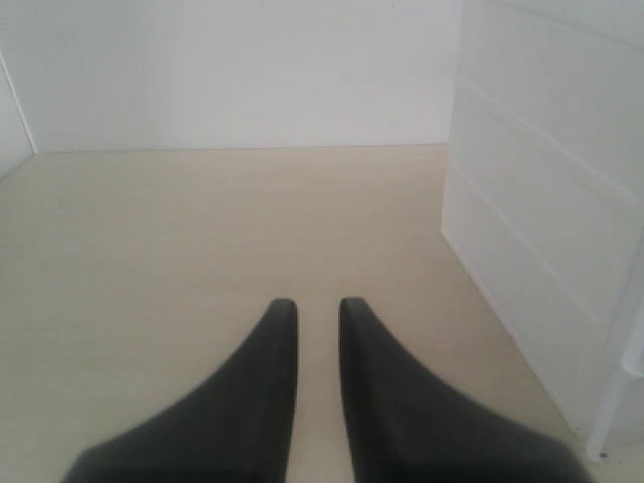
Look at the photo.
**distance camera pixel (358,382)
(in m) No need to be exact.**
0.09 m.

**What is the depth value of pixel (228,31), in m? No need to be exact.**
0.49 m.

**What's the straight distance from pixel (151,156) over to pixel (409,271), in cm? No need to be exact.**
33 cm.

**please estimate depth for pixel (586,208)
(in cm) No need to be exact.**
21 cm.

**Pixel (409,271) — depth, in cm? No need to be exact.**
34 cm.

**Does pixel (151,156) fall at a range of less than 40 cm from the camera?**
Nope.

